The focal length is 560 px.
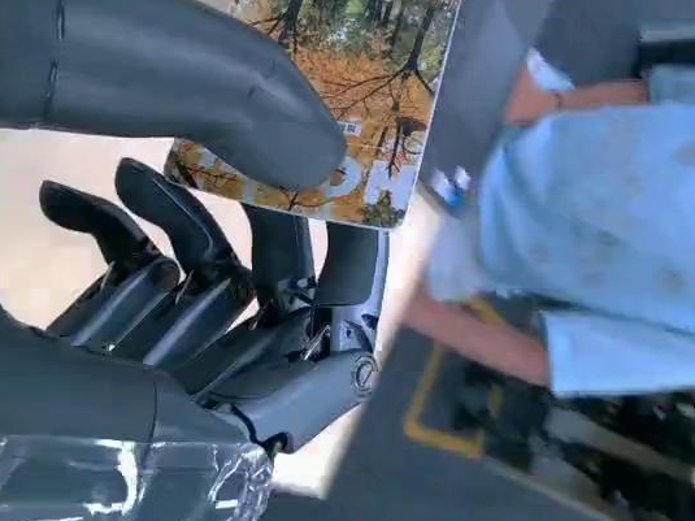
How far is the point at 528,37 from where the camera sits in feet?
1.843

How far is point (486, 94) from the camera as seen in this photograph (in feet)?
1.720

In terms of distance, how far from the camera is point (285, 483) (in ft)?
1.418

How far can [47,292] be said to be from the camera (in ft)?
0.955

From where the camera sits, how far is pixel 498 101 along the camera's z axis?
542mm

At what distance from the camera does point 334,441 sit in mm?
467

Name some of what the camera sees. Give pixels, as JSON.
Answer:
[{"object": "card", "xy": [352, 79]}, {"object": "person", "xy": [677, 234]}]

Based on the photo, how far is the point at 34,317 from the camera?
28.8cm
